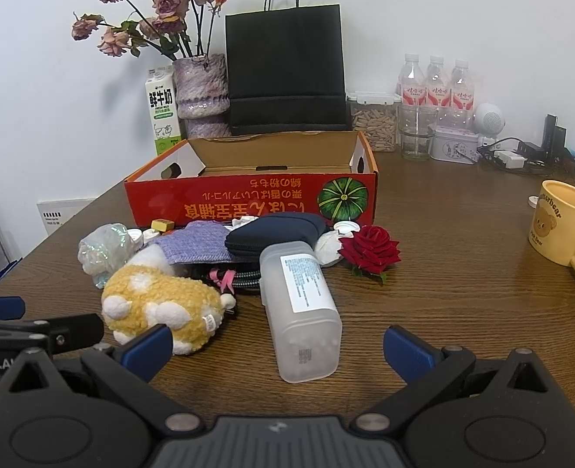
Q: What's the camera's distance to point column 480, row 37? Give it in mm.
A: ~582 mm.
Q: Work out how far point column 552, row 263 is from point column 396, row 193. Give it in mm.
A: ~262 mm.
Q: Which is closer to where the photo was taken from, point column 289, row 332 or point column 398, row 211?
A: Point column 289, row 332.
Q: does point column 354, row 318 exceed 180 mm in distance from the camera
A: Yes.
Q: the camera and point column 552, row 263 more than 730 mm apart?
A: No.
